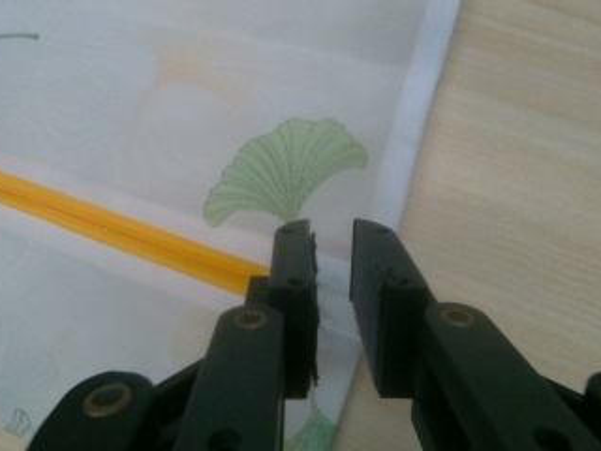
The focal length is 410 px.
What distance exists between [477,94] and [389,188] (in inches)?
1.70

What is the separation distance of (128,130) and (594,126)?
0.537 ft

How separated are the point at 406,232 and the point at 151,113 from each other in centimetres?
10.5

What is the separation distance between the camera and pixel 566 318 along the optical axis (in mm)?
132

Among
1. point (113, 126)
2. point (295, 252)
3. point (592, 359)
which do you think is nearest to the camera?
point (295, 252)

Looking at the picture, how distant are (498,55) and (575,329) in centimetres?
9.4

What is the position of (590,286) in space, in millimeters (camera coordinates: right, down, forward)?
(93, 20, 131)

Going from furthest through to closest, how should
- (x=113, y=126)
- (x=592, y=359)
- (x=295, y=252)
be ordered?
(x=113, y=126) → (x=592, y=359) → (x=295, y=252)

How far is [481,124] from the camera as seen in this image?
0.138 m

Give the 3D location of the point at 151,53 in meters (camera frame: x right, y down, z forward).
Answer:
(-0.058, -0.067, 0.156)

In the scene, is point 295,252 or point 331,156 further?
point 331,156

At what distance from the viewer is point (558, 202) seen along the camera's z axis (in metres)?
0.133

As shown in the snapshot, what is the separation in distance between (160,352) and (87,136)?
0.292 ft

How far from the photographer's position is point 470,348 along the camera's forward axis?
0.063m

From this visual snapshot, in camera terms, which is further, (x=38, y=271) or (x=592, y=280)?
(x=38, y=271)

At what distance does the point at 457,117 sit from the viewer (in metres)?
0.139

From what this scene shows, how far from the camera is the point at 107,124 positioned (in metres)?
0.158

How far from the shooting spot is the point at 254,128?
0.149 meters

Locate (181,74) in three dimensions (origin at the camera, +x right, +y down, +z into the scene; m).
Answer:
(-0.045, -0.058, 0.154)

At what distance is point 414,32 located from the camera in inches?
5.59

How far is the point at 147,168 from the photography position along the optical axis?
155 mm

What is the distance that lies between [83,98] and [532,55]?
0.543 ft

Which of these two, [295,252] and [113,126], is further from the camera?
[113,126]
